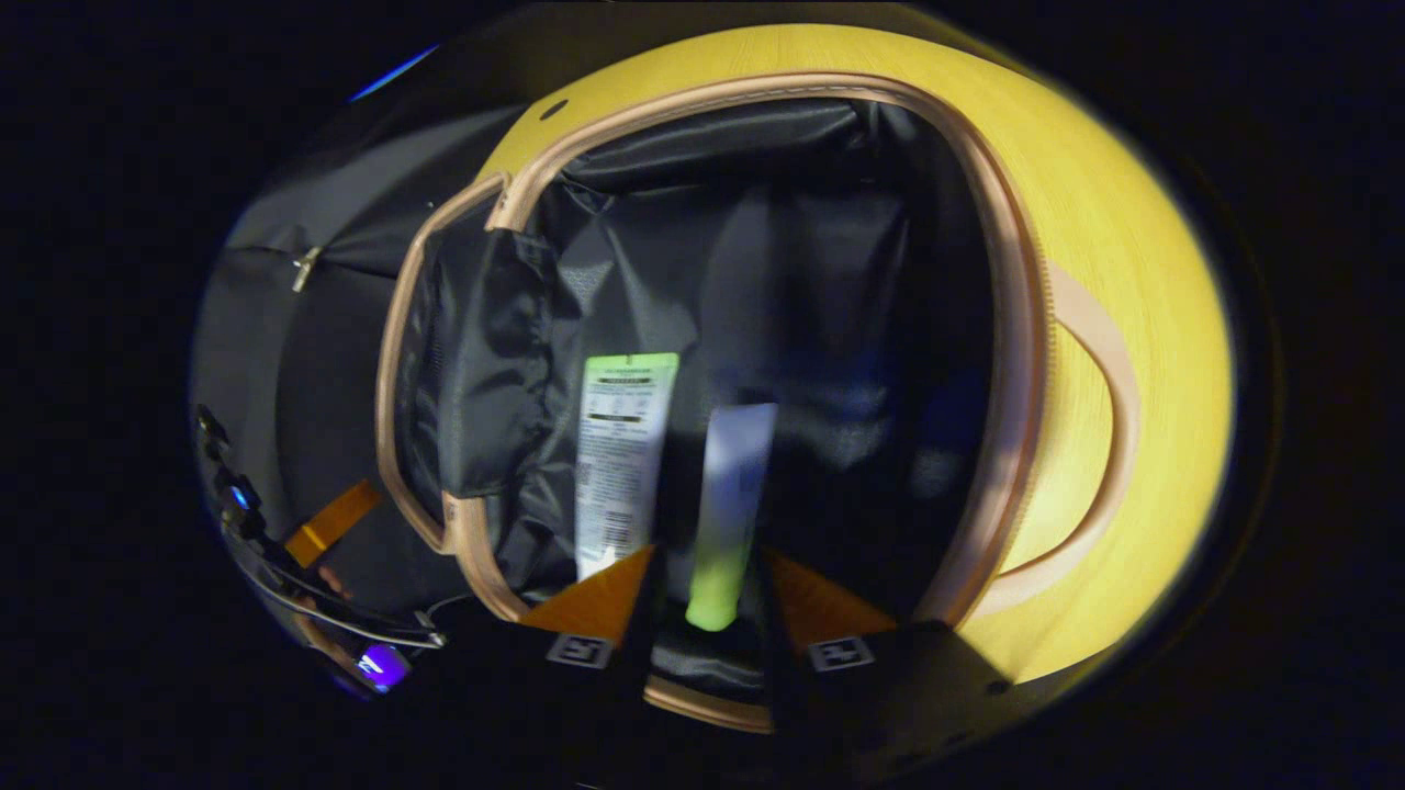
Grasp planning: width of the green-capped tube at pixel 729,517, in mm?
Something like 21mm.
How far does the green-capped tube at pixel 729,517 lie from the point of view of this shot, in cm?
Estimated at 12.0cm.
